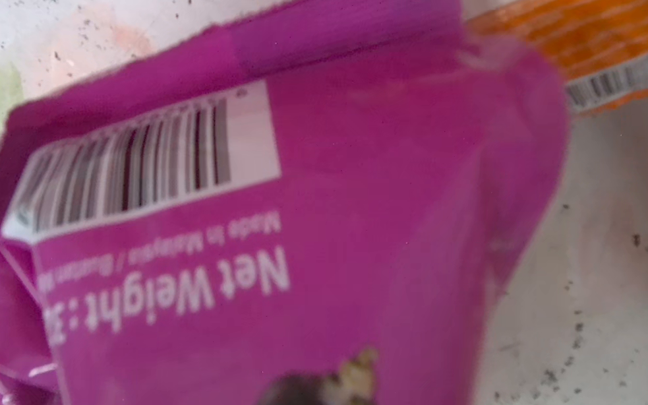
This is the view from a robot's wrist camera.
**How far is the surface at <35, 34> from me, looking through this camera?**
12.6cm

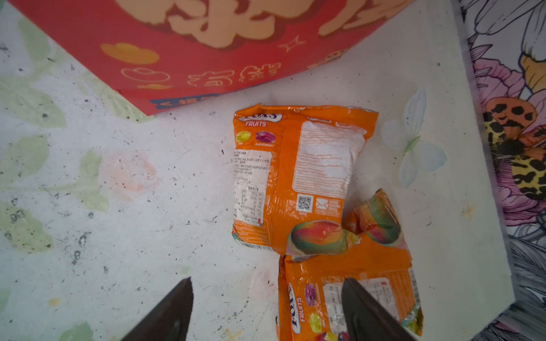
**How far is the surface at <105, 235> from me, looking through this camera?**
17.9cm

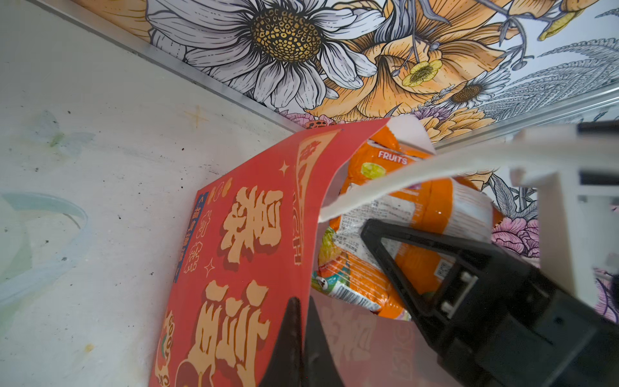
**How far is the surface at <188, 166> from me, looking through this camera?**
29.8cm

